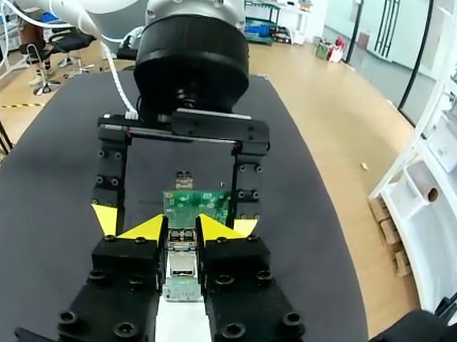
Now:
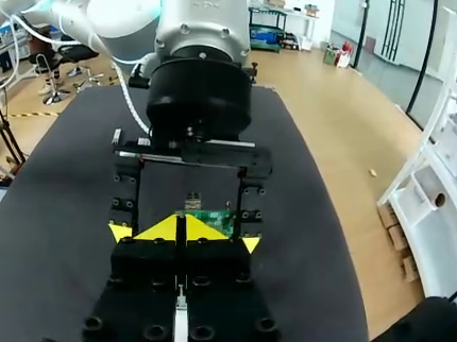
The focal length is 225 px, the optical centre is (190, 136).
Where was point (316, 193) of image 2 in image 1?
[311, 181]
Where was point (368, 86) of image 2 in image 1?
[360, 81]
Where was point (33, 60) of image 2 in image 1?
[24, 50]
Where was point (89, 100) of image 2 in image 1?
[78, 85]
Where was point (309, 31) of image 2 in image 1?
[302, 25]
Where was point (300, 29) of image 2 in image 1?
[293, 23]
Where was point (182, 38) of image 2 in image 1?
[174, 7]
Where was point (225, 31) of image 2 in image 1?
[220, 0]
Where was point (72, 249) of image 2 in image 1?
[57, 238]
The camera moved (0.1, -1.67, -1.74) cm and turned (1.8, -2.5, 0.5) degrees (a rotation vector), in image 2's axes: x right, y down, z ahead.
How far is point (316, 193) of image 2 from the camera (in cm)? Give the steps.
In image 1: (311, 181)
Lens distortion: too large to triangulate
Depth ≈ 37.6 cm
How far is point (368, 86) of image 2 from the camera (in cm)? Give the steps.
In image 1: (360, 81)
Lens distortion: too large to triangulate
Depth ≈ 260.3 cm
